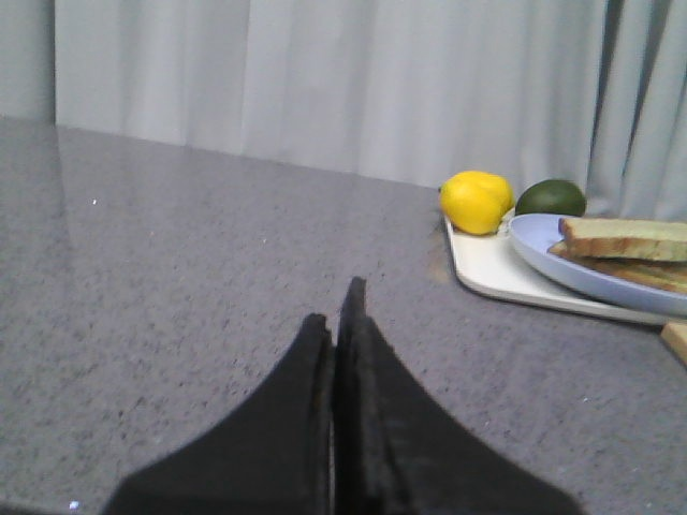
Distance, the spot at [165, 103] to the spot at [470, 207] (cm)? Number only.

48.4

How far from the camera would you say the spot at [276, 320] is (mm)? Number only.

385

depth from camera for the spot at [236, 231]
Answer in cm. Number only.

53.3

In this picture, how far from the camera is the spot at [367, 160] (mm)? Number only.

810

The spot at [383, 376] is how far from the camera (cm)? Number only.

9.1

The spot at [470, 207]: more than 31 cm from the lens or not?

Yes

